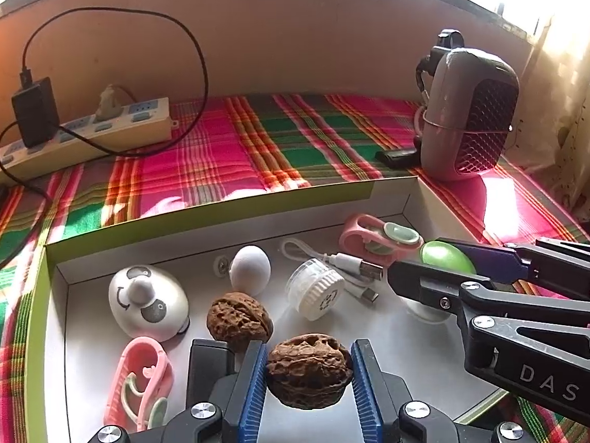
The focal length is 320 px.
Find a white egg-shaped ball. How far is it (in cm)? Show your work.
Position in the image: (249, 272)
Endpoints: (230, 263), (270, 276)
Size in pixels = √((270 - 230)² + (276 - 263)²) = 42 px
Actual size ≈ 2.1 cm
Distance = focal length × actual size / size in pixels = 320 × 2.1 / 42 = 16.0 cm
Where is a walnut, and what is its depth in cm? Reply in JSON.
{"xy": [309, 368], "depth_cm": 10.4}
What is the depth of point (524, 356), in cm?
7.2
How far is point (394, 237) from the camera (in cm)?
18.1
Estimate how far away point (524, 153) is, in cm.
55.8
